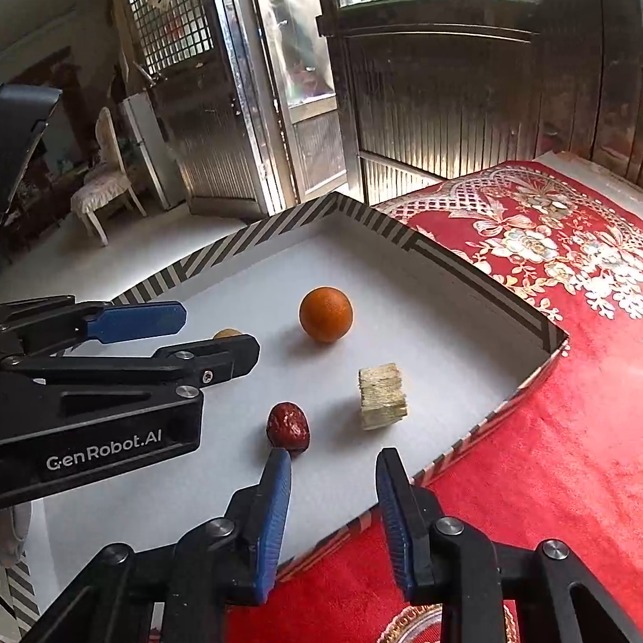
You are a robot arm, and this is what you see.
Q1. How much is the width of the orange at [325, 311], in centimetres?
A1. 3.2 centimetres

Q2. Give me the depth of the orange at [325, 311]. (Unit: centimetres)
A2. 20.2 centimetres

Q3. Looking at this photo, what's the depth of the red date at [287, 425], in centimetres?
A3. 17.0 centimetres

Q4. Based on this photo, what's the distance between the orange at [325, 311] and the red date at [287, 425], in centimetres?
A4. 7.1 centimetres

